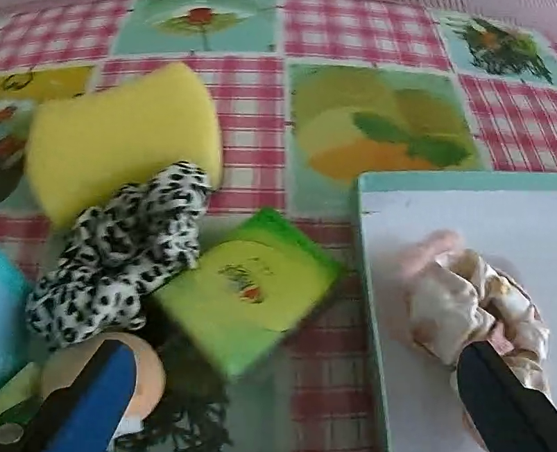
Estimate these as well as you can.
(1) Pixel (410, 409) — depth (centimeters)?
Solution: 16 cm.
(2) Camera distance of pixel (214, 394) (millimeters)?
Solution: 161 mm.
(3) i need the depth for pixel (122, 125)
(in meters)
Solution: 0.19 m.
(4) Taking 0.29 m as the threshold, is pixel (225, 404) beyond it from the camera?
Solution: Nope.
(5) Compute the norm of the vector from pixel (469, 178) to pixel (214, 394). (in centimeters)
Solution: 15 cm.
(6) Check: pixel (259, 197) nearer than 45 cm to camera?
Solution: Yep.
